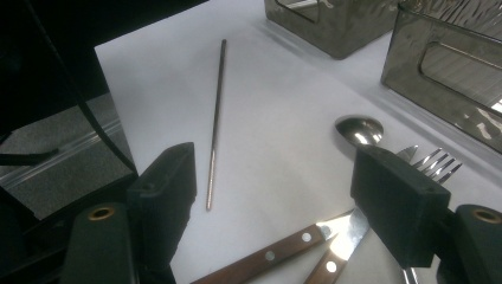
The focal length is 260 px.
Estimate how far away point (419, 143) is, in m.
0.208
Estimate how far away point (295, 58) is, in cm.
30.3
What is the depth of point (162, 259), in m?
0.068
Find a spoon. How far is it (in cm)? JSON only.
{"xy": [359, 128], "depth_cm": 22.0}
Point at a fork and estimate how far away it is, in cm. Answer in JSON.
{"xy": [438, 162], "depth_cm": 19.3}
